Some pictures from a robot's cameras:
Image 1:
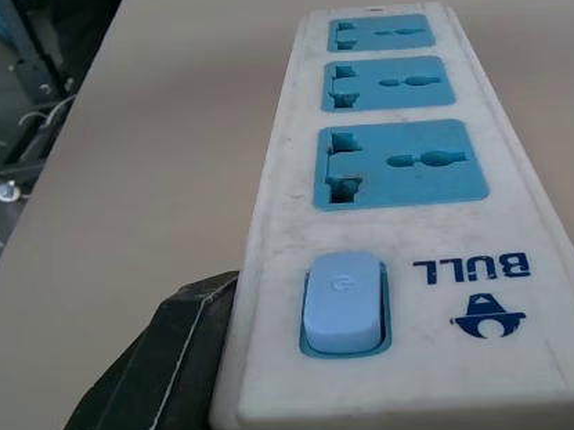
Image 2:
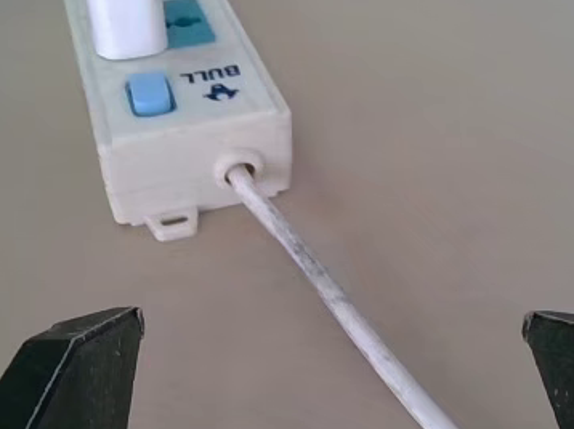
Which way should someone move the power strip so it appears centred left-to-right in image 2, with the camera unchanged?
Right.
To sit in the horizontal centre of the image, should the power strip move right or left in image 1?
Left.
